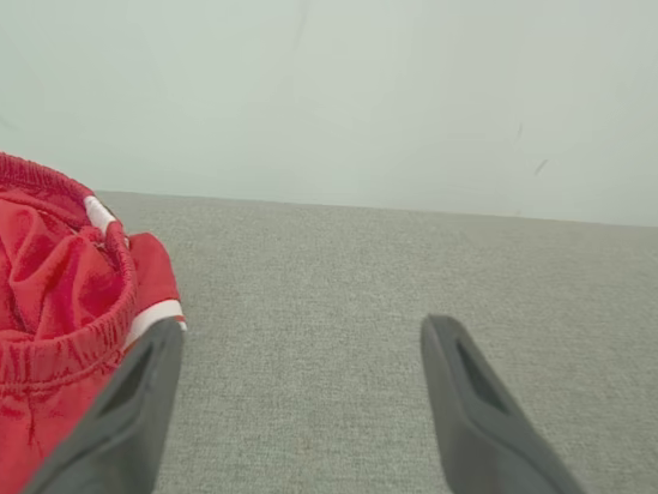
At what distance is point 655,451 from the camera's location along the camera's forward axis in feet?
0.824

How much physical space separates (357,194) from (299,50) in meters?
0.163

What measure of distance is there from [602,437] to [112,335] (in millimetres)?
215

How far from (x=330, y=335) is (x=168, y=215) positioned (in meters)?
0.190

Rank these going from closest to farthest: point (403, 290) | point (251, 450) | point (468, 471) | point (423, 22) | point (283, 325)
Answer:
point (468, 471)
point (251, 450)
point (283, 325)
point (403, 290)
point (423, 22)

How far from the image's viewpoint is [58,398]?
194 millimetres

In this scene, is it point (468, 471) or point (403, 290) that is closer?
point (468, 471)

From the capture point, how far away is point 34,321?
0.217m

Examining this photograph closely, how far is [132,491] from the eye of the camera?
7.9cm

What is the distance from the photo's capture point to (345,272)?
14.38 inches

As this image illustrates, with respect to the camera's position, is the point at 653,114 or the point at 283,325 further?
the point at 653,114

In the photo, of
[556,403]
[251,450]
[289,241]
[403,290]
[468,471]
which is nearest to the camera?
[468,471]

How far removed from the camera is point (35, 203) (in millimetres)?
269

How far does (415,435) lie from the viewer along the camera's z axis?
0.246 metres

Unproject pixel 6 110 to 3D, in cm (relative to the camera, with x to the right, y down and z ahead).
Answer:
(-34.6, -14.7, 62.1)

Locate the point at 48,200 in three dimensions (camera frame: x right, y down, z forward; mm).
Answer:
(-134, -22, 273)

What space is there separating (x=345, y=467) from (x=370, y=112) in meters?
0.469

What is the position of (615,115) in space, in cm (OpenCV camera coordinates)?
(30.1, -13.6, 64.4)

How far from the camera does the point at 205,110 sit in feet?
2.065

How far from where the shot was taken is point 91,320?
225 millimetres

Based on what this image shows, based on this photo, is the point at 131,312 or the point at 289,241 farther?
the point at 289,241

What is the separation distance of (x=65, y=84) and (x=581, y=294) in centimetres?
53.7

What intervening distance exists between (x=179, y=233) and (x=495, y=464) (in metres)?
0.356
